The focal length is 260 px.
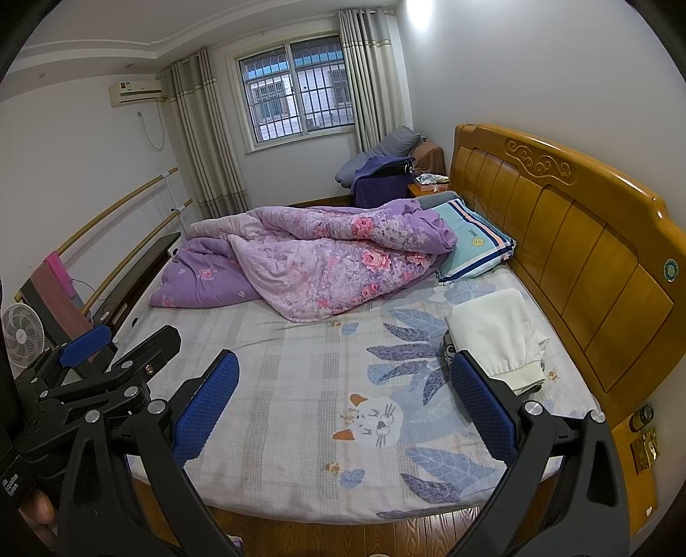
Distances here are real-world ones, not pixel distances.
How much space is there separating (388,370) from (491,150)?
1192mm

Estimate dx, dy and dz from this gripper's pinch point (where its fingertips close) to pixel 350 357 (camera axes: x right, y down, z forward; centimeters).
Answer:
(2.6, 23.4, 74.4)

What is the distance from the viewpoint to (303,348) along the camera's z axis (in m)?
0.936

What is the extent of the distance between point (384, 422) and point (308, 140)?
10.467 ft

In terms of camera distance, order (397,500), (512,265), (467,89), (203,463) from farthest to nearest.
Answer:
(467,89)
(512,265)
(203,463)
(397,500)

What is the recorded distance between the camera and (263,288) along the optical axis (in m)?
1.153

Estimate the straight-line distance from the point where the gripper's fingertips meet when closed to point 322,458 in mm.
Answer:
654

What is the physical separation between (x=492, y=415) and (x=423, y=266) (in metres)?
1.012

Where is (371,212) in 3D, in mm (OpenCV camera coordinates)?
(133, -300, 1173)

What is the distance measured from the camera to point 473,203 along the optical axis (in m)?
1.378

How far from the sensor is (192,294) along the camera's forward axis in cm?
120.3

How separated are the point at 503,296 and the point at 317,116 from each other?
322.0cm

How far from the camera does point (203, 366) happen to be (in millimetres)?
904

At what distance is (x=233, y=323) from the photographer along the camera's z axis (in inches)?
43.07

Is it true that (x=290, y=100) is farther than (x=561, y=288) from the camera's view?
Yes

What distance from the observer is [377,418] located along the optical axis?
0.676 m

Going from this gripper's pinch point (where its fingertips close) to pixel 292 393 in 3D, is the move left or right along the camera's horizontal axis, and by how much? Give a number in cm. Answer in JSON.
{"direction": "left", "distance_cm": 16.3}

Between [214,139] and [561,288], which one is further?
[214,139]

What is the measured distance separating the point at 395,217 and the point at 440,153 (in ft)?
5.162

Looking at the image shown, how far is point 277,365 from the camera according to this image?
0.885 m

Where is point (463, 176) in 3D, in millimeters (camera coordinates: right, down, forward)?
(770, -651, 1463)

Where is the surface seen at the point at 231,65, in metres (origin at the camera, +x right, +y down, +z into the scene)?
(-1.396, -2.673, 2.270)

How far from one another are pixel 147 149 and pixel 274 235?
2404mm

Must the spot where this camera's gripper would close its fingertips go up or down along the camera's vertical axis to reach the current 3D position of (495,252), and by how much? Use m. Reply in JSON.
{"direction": "up", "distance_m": 0.153}

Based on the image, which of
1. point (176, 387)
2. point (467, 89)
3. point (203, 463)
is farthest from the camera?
point (467, 89)

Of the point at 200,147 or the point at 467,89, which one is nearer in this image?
the point at 467,89

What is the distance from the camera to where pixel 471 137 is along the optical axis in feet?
4.236
